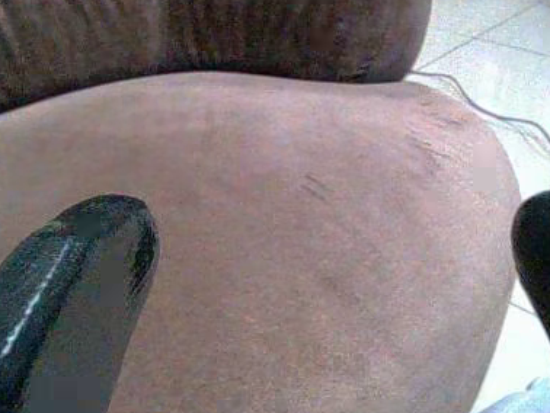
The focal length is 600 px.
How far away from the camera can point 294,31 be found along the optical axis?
0.703 metres

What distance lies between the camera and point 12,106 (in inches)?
25.66

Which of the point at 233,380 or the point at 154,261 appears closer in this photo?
the point at 154,261

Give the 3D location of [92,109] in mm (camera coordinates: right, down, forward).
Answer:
(-189, -100, 613)

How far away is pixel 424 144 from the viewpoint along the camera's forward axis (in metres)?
0.544

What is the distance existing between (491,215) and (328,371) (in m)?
0.225

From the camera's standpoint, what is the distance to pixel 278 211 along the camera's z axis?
1.448ft

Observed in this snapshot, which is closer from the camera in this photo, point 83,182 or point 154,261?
point 154,261

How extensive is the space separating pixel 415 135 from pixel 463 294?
0.183 m

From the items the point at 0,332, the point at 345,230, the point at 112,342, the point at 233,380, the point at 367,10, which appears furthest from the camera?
the point at 367,10

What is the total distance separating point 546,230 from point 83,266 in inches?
2.71

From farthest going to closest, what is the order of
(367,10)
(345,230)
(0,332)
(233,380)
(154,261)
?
(367,10)
(345,230)
(233,380)
(154,261)
(0,332)

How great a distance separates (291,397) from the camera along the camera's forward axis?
336 mm

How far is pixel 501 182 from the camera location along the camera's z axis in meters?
0.542

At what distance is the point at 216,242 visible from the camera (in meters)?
0.411

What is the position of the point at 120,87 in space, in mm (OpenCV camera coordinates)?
(-176, -135, 671)

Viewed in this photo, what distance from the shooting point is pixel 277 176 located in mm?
479

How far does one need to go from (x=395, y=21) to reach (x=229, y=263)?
415mm

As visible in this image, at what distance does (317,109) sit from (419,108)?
0.117m

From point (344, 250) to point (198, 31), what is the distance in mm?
422

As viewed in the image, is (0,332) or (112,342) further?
(112,342)

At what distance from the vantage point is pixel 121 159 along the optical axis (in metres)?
0.504

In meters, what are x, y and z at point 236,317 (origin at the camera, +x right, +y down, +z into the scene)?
(-0.023, 0.067, 0.363)
